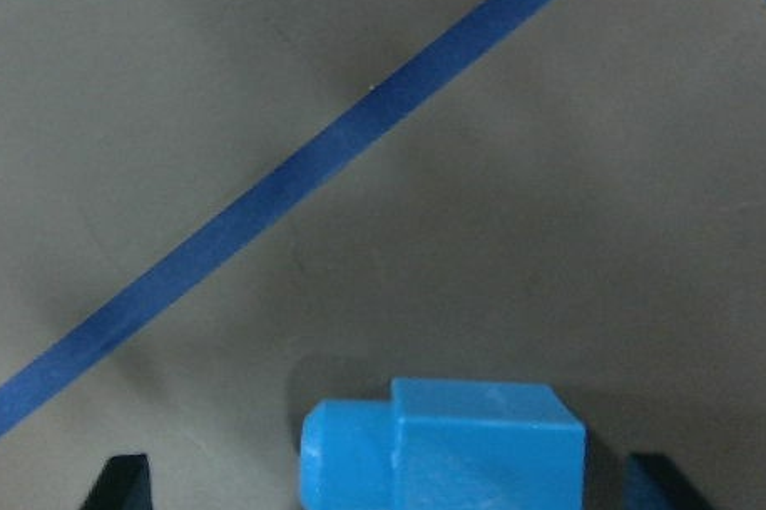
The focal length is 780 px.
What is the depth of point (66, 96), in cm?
18.7
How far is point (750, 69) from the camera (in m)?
0.184
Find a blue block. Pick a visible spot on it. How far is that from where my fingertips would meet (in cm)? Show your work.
Where the fingertips would meet: pixel (392, 470), depth ≈ 16.0 cm
Blue block: pixel (464, 469), depth ≈ 15.6 cm
Forward = object depth - fingertip depth = 15.6 - 16.0 = -0.4 cm
Right of the fingertips ≈ 1.4 cm
Down from the fingertips ≈ -0.2 cm
Straight-line distance = √(forward² + right² + down²) = √((-0.4)² + 1.4² + (-0.2)²) = 1.5 cm
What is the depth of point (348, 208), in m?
0.186
